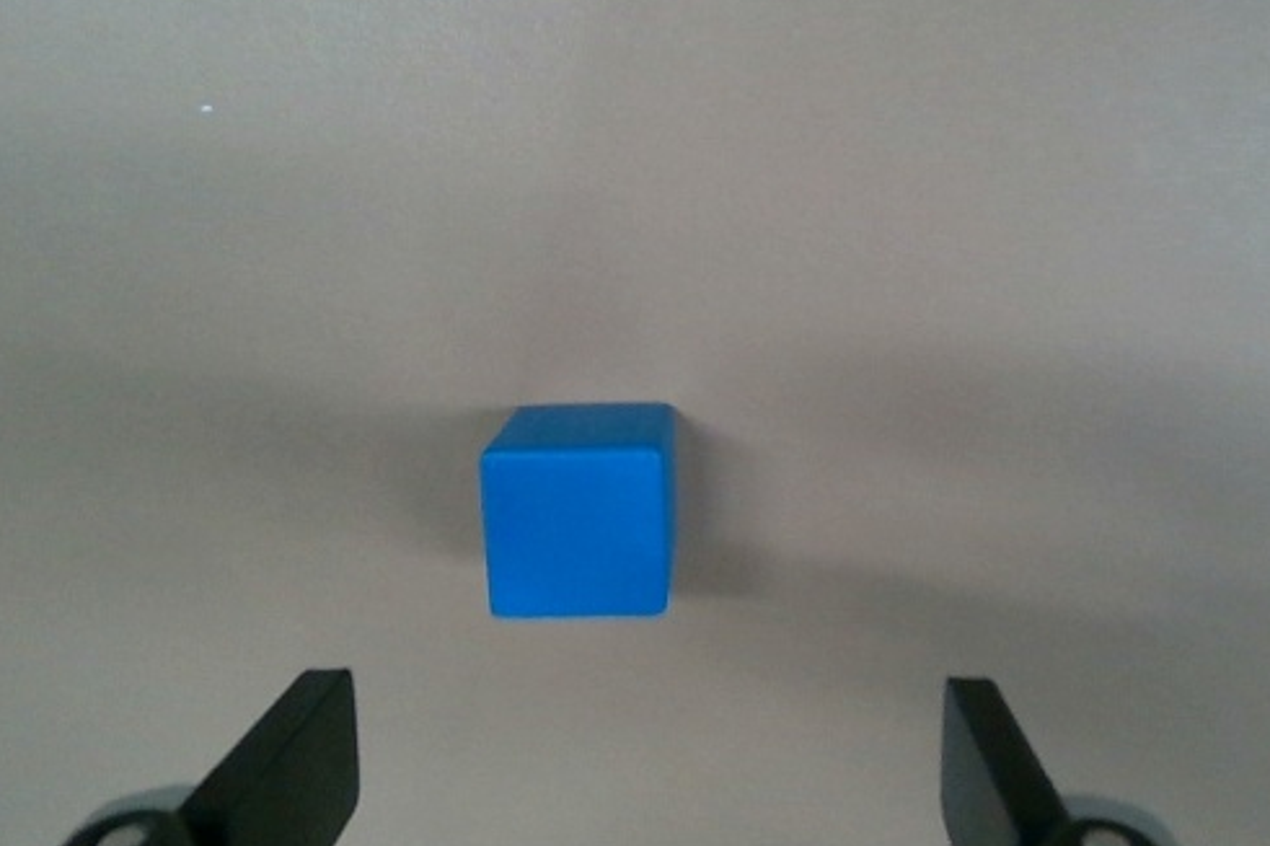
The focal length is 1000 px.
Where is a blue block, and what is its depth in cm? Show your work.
Position in the image: (572, 477)
Edge pixels: (484, 510), (673, 510)
Apparent size = 673 - 484 = 189 px
Real size: about 5.0 cm
Distance = focal length * real size / apparent size = 1000 * 5.0 / 189 = 26.5 cm
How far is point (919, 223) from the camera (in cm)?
29.6
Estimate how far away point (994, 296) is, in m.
0.300
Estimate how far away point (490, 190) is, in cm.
29.7
